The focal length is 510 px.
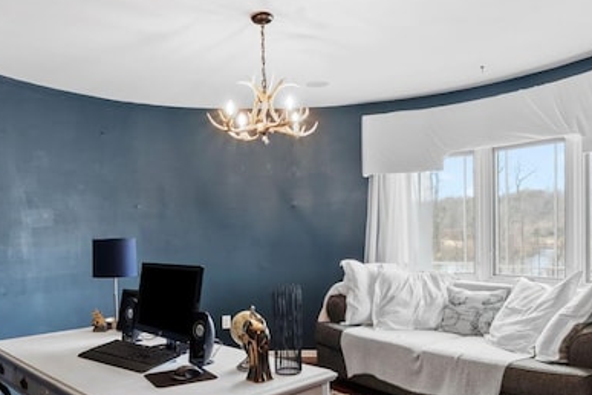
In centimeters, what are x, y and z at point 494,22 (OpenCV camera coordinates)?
(114, -101, 301)

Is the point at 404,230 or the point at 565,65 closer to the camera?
the point at 565,65

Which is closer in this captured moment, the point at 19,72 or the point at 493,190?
the point at 19,72

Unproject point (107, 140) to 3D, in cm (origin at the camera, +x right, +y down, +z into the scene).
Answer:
(-164, -50, 435)

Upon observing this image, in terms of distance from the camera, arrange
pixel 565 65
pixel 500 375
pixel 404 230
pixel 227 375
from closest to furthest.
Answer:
1. pixel 227 375
2. pixel 500 375
3. pixel 565 65
4. pixel 404 230

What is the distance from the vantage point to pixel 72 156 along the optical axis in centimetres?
409

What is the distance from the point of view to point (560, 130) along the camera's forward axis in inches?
147

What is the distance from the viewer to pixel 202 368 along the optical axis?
198 cm

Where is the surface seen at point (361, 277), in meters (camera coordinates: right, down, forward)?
(0.55, 0.68, 4.29)

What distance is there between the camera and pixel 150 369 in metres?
1.94

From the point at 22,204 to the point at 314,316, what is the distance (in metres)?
2.82

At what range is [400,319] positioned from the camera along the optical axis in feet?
13.3

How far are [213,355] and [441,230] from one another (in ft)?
10.2

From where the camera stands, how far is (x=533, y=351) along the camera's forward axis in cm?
327

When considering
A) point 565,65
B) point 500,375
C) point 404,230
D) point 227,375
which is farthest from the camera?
point 404,230

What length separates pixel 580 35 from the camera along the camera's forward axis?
10.8 feet

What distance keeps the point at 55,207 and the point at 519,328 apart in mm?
3516

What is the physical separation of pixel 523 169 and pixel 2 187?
13.3 ft

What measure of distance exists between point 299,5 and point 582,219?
8.62 feet

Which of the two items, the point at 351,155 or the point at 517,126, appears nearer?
the point at 517,126

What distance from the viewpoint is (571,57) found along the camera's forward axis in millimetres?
3710

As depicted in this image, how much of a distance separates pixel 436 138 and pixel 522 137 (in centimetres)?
71

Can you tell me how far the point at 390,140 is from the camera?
4.70 meters
